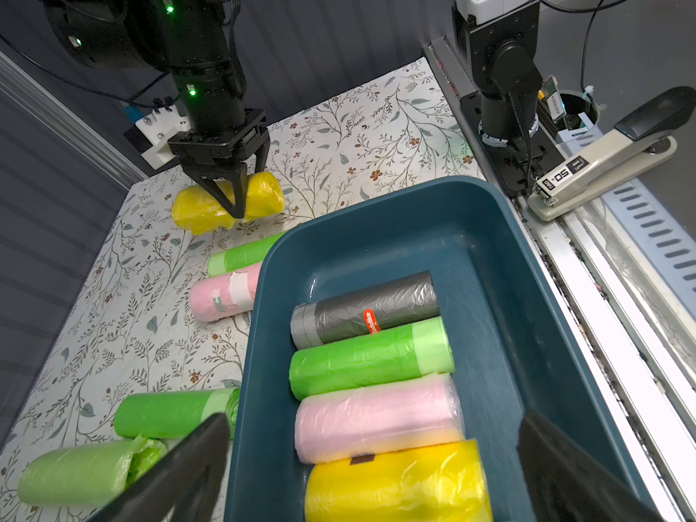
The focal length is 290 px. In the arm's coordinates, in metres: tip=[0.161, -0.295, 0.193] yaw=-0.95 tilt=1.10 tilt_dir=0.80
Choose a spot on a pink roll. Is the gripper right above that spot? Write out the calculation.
Pink roll: at (396, 416)
Spot straight below the gripper: (439, 451)
Offset right in the image ≈ -0.026 m
Offset up in the image ≈ 0.020 m
Image right, in the arm's axes = (cos(yaw), sin(yaw)) = (cos(-0.95), sin(-0.95)) = (0.582, -0.813)
Image up, in the arm's axes = (-sin(yaw), cos(yaw)) = (0.813, 0.582)
Move = offset right × image right + offset up × image up = -0.026 × (0.582, -0.813) + 0.020 × (0.813, 0.582) = (0.001, 0.033) m
Target = tip + move = (0.161, -0.295) + (0.001, 0.033) = (0.162, -0.262) m
Distance to move = √(0.001² + 0.033²) = 0.033 m
Lined up (within 0.02 m)? 0.033 ≥ 0.02, so no
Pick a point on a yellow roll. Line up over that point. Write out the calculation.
Yellow roll: at (428, 483)
Spot straight below the gripper: (439, 451)
Offset right in the image ≈ -0.008 m
Offset up in the image ≈ -0.016 m
Image right, in the arm's axes = (cos(yaw), sin(yaw)) = (cos(-0.95), sin(-0.95)) = (0.582, -0.813)
Image up, in the arm's axes = (-sin(yaw), cos(yaw)) = (0.813, 0.582)
Move = offset right × image right + offset up × image up = -0.008 × (0.582, -0.813) + (-0.016) × (0.813, 0.582) = (-0.018, -0.003) m
Target = tip + move = (0.161, -0.295) + (-0.018, -0.003) = (0.143, -0.298) m
Distance to move = √((-0.018)² + (-0.003)²) = 0.018 m
Lined up to begin with (within 0.02 m)? 0.018 < 0.02, so yes
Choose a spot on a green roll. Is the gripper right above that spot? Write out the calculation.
Green roll: at (404, 352)
Spot straight below the gripper: (439, 451)
Offset right in the image ≈ -0.018 m
Offset up in the image ≈ 0.066 m
Image right, in the arm's axes = (cos(yaw), sin(yaw)) = (cos(-0.95), sin(-0.95)) = (0.582, -0.813)
Image up, in the arm's axes = (-sin(yaw), cos(yaw)) = (0.813, 0.582)
Move = offset right × image right + offset up × image up = -0.018 × (0.582, -0.813) + 0.066 × (0.813, 0.582) = (0.043, 0.053) m
Target = tip + move = (0.161, -0.295) + (0.043, 0.053) = (0.204, -0.242) m
Distance to move = √(0.043² + 0.053²) = 0.068 m
Lined up (within 0.02 m)? 0.068 ≥ 0.02, so no
